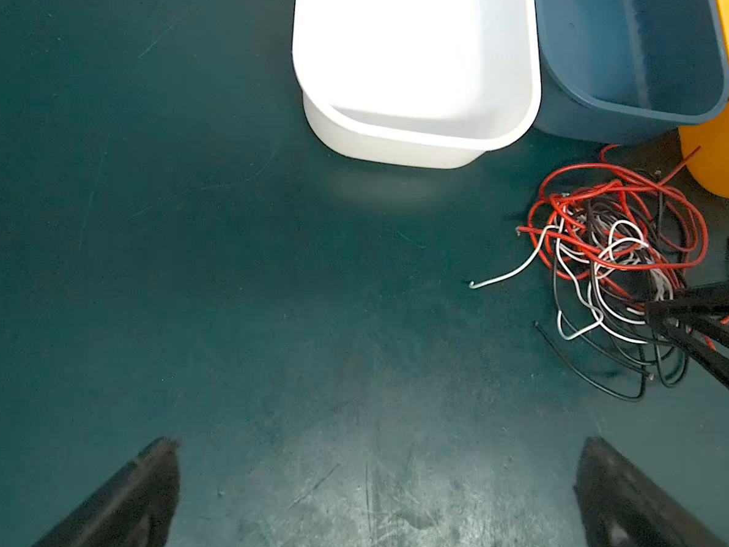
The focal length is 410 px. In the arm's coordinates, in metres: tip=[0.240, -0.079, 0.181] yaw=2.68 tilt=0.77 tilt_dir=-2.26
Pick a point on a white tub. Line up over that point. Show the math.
White tub: at (416, 68)
Going straight down, the gripper lands at: (312, 400)
Gap right in the image ~ 0.076 m
Gap up in the image ~ 0.234 m
Image right, in the arm's axes = (cos(yaw), sin(yaw)) = (cos(2.68), sin(2.68)) = (-0.895, 0.445)
Image up, in the arm's axes = (-sin(yaw), cos(yaw)) = (-0.445, -0.895)
Move = gap right * image right + gap up * image up = 0.076 * (-0.895, 0.445) + 0.234 * (-0.445, -0.895) = (-0.172, -0.176) m
Goal = tip + move = (0.240, -0.079) + (-0.172, -0.176) = (0.068, -0.255) m
Distance to move = sqrt((-0.172)**2 + (-0.176)**2) = 0.246 m
Lined up to begin with (within 0.02 m)? 0.246 >= 0.02, so no
